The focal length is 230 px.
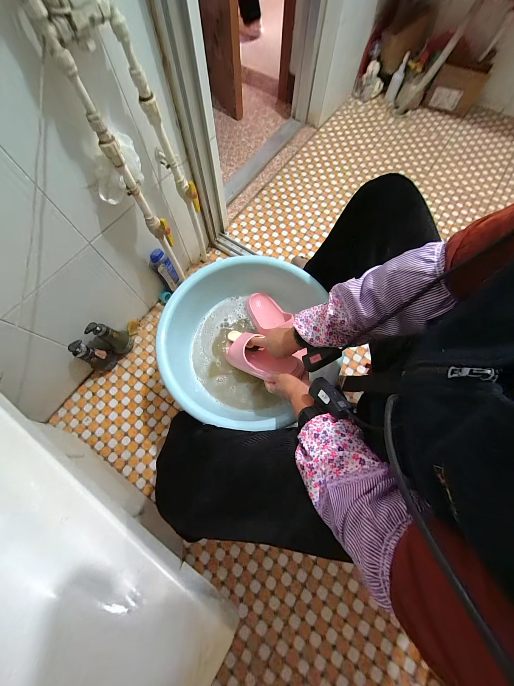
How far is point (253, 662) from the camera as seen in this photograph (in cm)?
58.0

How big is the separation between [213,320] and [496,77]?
154.1cm

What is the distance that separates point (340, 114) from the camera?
1118mm

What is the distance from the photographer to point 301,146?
109.7 centimetres

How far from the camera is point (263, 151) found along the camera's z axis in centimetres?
109.2

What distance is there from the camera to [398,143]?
108.1 centimetres

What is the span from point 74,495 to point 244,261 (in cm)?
56.2

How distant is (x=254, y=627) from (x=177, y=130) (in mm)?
1298

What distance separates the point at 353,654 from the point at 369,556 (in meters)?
0.713

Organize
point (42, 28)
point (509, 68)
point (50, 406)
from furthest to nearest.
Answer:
1. point (509, 68)
2. point (50, 406)
3. point (42, 28)

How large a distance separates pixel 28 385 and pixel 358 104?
1.782m

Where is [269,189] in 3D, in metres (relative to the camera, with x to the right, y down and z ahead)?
(0.056, -0.705, 1.064)

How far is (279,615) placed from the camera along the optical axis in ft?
2.011

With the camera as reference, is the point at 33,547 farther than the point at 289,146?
No

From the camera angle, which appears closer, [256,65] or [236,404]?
[236,404]

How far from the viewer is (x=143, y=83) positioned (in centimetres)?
43.7

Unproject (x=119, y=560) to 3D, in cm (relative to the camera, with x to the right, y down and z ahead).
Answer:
(-17.5, 27.7, 29.6)

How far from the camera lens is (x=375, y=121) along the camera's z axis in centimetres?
111.4

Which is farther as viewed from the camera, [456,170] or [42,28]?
[456,170]

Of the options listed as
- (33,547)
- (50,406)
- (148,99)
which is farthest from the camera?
(50,406)

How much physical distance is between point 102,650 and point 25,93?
2.438 ft

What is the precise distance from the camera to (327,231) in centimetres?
98.8

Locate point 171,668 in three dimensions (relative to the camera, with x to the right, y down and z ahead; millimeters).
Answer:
(-98, 371, 265)
